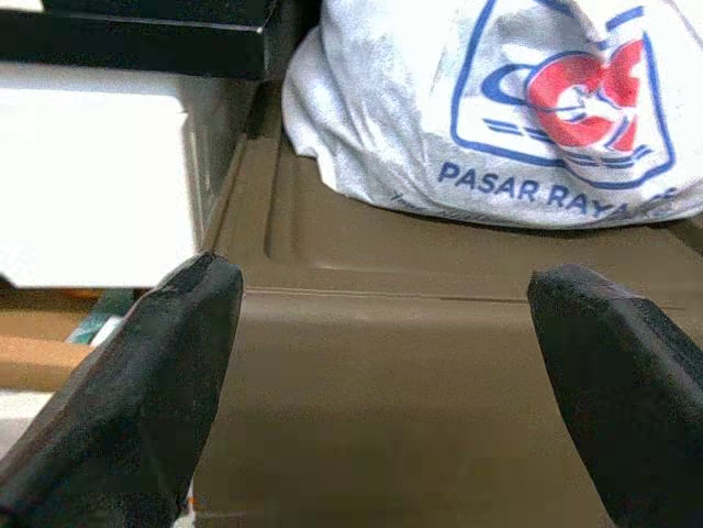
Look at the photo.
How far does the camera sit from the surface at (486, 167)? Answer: ~275mm
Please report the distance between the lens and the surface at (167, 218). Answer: ~329mm
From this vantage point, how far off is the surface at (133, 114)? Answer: ~289mm
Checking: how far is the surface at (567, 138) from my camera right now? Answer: ~260mm
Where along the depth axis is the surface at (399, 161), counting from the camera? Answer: ~285mm
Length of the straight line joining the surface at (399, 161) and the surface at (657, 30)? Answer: ~165mm
